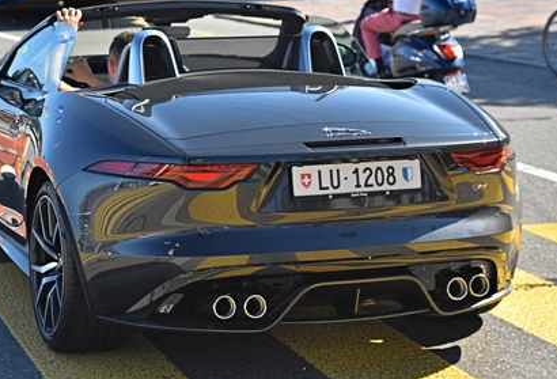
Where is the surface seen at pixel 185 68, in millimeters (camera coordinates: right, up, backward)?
(-385, 501, -5874)

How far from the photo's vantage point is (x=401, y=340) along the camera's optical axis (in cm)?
559

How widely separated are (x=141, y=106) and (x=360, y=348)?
49.9 inches

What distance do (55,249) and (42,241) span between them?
0.14 meters

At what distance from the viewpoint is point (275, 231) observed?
475cm

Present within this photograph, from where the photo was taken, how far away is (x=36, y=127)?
18.1 ft

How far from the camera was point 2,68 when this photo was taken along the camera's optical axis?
659cm

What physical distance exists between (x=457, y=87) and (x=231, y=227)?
211 inches

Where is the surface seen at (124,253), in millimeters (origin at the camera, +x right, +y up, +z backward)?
(-523, -216, -4802)

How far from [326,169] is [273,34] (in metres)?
1.77

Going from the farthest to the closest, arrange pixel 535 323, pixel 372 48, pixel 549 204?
pixel 372 48 > pixel 549 204 > pixel 535 323

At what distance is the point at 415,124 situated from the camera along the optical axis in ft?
16.7

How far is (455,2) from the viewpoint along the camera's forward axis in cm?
1000

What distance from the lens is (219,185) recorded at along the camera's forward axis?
472 cm

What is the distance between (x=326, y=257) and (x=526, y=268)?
2402mm

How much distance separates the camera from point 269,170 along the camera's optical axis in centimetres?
474

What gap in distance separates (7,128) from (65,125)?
84 cm

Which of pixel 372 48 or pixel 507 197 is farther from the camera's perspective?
pixel 372 48

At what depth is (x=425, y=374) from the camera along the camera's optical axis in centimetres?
517

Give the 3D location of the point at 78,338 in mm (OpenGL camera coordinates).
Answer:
(-739, -551, -5218)

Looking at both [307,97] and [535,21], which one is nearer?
[307,97]

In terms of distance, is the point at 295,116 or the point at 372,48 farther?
the point at 372,48

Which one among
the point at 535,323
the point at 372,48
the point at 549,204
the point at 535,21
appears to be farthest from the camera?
the point at 535,21
